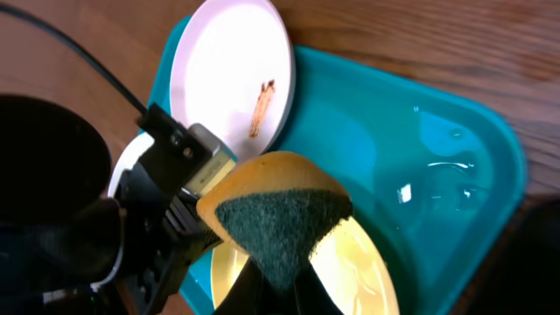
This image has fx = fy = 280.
**Determine whether the sponge at 276,206 or the spot at 310,129 is closer to the camera.**
the sponge at 276,206

**distance from camera to the spot at 256,179? Use cm.**
8.1 centimeters

**How far are the spot at 256,179 and the sponge at 276,206 from each other? Use cm.**
1.1 centimeters

**When you look at this photo, can you tell me which of the two, the spot at 473,20 or the spot at 281,147, is positioned farther away from the camera that took it?**
the spot at 281,147

